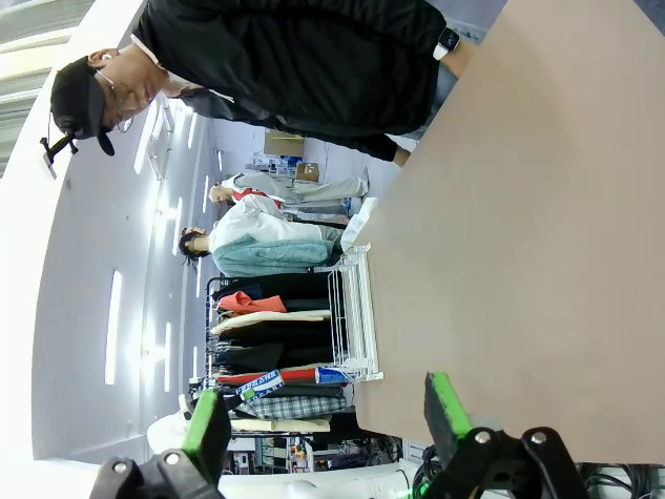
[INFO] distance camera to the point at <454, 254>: 668 millimeters
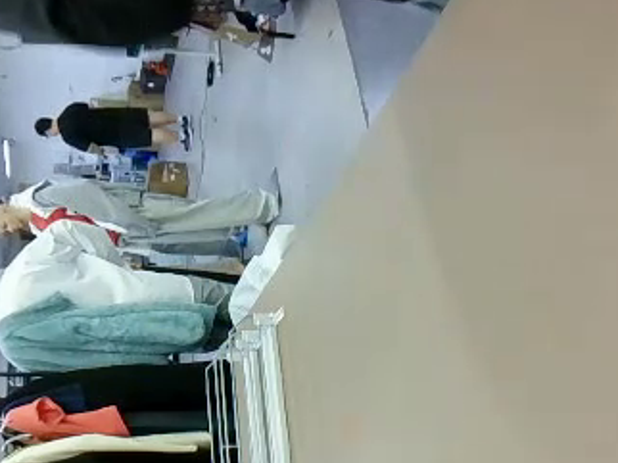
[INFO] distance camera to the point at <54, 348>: 1874 millimeters
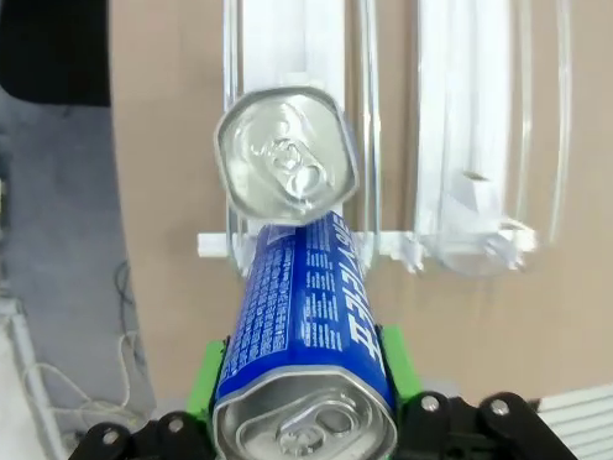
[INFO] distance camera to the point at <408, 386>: 113 millimeters
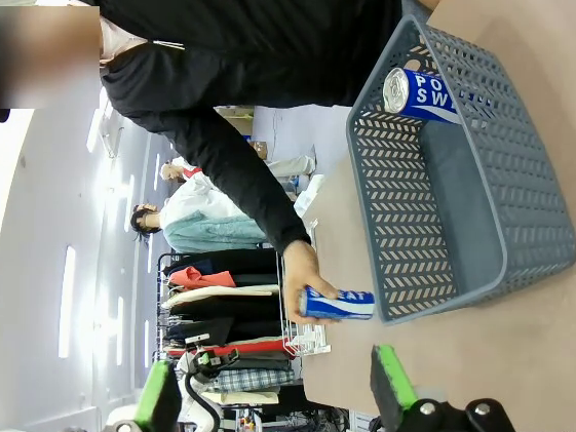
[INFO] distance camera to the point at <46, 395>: 2383 millimeters
